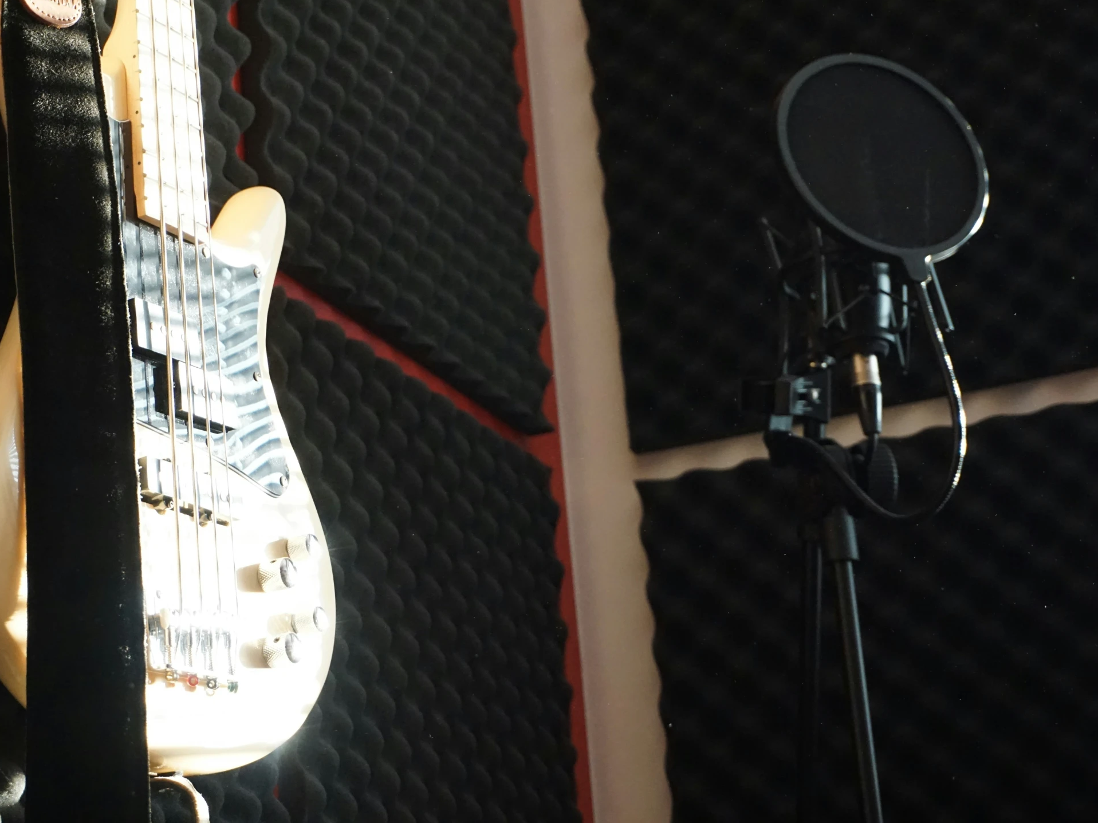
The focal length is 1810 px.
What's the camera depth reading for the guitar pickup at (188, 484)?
5.2ft
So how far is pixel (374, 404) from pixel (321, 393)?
0.4ft
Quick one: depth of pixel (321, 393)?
7.0ft
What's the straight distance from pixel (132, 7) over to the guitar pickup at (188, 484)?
1.5ft
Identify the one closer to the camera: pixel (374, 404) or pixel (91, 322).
pixel (91, 322)
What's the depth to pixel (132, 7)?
5.6ft
